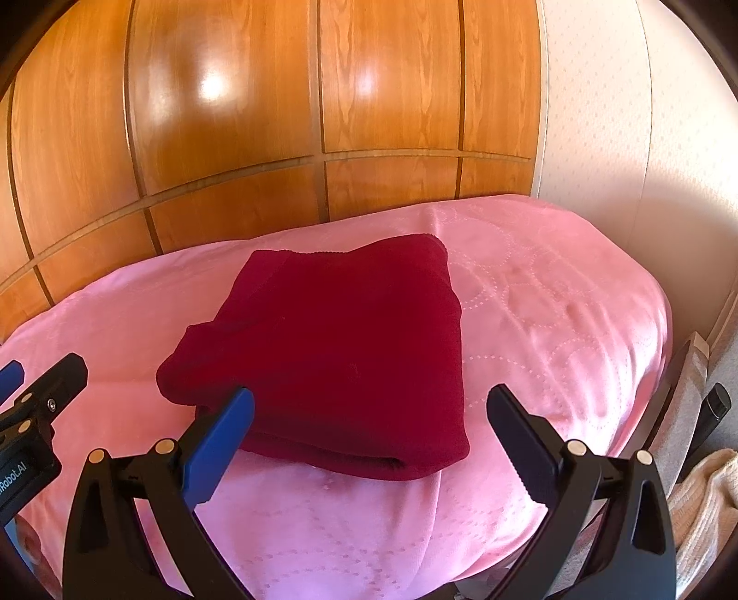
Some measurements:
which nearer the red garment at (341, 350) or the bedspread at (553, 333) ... red garment
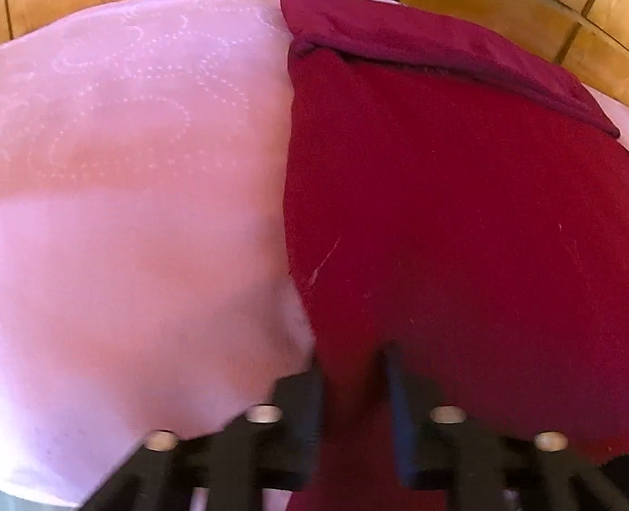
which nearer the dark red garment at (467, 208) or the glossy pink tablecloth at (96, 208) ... glossy pink tablecloth
